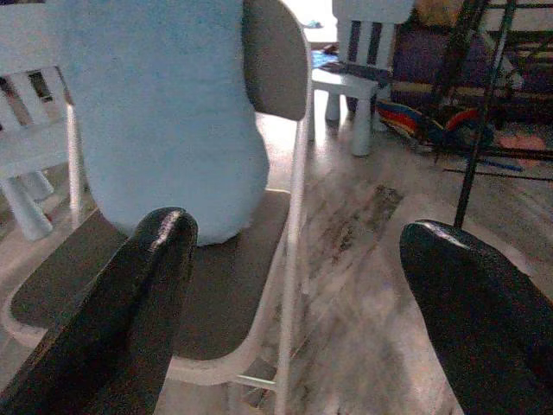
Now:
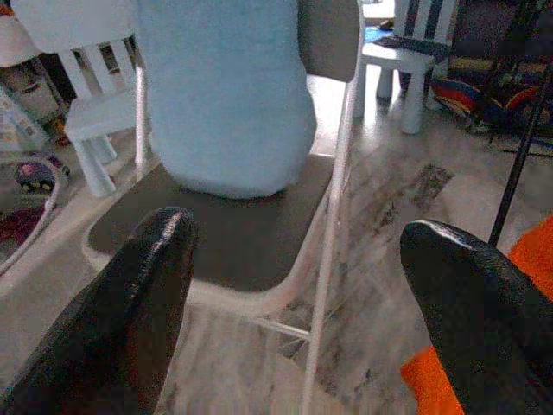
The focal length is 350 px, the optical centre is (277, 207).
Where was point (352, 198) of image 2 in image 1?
[309, 225]
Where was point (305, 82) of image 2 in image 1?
[255, 123]
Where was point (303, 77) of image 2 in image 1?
[253, 117]
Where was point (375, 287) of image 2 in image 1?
[338, 318]
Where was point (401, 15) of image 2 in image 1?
[344, 41]
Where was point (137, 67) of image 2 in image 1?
[67, 104]
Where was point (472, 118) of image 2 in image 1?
[416, 139]
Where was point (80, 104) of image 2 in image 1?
[7, 136]
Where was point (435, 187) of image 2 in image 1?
[388, 208]
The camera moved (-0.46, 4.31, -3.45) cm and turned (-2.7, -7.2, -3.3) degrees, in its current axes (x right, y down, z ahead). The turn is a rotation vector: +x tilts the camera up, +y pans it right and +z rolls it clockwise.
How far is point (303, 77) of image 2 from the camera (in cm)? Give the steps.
Same point in image 1: (253, 117)
Lens distortion: small
Corrected for the turn = (253, 117) rotated by (2.7, 7.2, 3.3) degrees = (303, 99)
Shift in y = 99 − 77 = 22 px
Pixels from centre = 99 − 207 = -108 px
Depth = (focal length × move down − pixels from centre × move ahead) ÷ shift = (350 × 4.31 − (-108) × (-3.45)) ÷ 22 = (1508.5 − 372.6) ÷ 22 = 1135.9 ÷ 22 = 51.6 cm
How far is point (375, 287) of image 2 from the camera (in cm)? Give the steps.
Same point in image 1: (338, 318)
Lens distortion: small
Corrected for the turn = (338, 318) rotated by (2.7, 7.2, 3.3) degrees = (377, 308)
Shift in y = 308 − 287 = 21 px
Pixels from centre = 308 − 207 = 101 px
Depth = (focal length × move down − pixels from centre × move ahead) ÷ shift = (350 × 4.31 − 101 × (-3.45)) ÷ 21 = (1508.5 − (-348.45)) ÷ 21 = 1856.95 ÷ 21 = 88.4 cm
